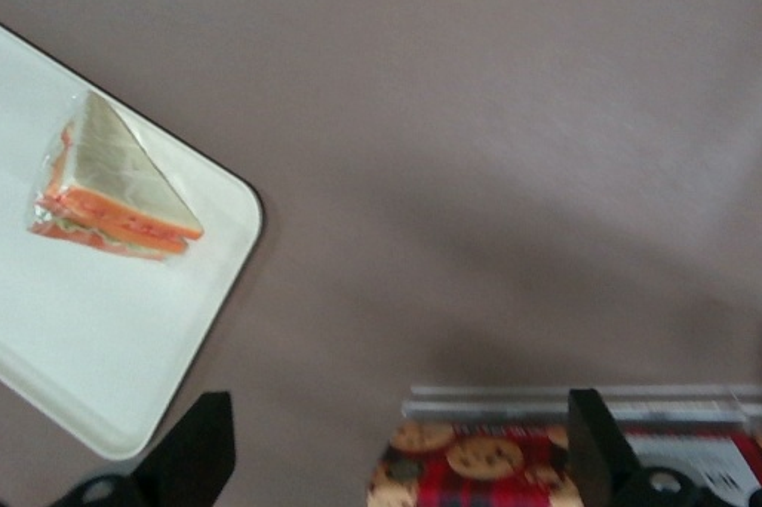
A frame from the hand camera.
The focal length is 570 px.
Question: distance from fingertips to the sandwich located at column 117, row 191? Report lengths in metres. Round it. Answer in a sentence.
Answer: I'd put it at 0.34 m.

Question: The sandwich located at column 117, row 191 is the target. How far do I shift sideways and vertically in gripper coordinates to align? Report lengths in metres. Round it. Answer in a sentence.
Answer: Move 0.22 m left and 0.03 m up.

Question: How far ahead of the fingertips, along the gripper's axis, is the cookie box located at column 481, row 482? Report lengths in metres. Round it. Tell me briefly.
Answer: 0.16 m forward.

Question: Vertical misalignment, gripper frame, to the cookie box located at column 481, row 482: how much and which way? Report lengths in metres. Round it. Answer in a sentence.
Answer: Offset is 0.13 m down.

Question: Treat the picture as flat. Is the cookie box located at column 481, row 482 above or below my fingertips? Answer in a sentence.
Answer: The cookie box located at column 481, row 482 appears below the fingertips in the picture.

